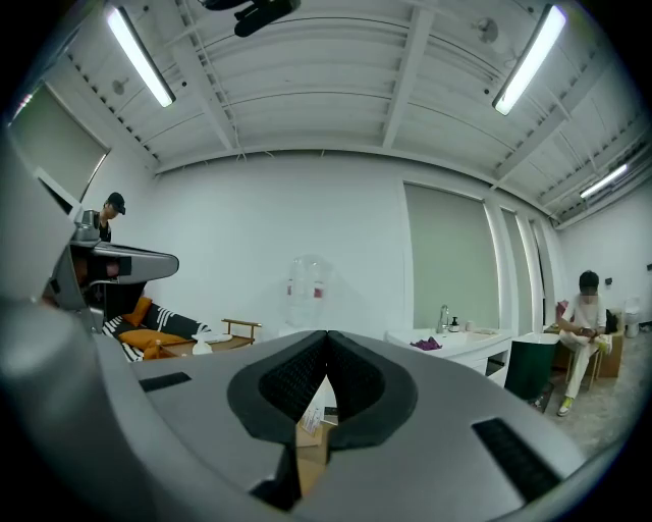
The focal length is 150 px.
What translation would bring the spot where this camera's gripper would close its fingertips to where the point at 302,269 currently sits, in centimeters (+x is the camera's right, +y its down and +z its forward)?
(-15.1, 3.7, 87.9)

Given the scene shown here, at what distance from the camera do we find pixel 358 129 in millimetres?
1468

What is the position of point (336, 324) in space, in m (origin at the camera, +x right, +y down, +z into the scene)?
(0.083, 0.564, 1.194)

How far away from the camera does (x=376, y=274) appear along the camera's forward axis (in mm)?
1300

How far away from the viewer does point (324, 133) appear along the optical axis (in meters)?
1.542

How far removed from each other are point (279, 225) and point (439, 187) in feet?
6.490

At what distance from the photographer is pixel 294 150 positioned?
69.24 inches

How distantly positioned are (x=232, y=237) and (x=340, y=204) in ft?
3.807

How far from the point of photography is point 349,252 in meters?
1.362

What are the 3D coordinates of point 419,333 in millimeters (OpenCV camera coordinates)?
(778, 656, 1098)

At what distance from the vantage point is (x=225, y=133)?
1.359m

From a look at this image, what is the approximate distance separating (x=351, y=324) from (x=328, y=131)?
2.070 metres

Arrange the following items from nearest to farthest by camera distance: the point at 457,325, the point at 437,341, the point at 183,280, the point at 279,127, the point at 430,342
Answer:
the point at 430,342
the point at 437,341
the point at 457,325
the point at 183,280
the point at 279,127

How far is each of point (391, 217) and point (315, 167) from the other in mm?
1036

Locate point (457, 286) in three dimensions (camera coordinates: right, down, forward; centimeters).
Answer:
(138.8, 33.0, 132.1)

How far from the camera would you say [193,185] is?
67.17 inches

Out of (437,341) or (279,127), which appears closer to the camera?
(437,341)

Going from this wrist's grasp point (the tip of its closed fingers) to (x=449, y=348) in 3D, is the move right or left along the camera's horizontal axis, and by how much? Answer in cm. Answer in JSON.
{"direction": "right", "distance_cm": 73.5}

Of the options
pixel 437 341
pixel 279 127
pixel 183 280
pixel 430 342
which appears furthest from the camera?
pixel 279 127

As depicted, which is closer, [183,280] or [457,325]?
[457,325]

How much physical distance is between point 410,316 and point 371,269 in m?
0.538

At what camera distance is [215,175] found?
1.716m

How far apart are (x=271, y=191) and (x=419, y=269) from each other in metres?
1.750

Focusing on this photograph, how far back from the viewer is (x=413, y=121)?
122.3 centimetres

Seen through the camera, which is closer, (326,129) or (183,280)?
(183,280)

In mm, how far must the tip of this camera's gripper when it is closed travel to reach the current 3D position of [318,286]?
852

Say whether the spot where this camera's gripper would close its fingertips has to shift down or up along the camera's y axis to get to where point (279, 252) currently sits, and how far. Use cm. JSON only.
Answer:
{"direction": "up", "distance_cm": 8.5}
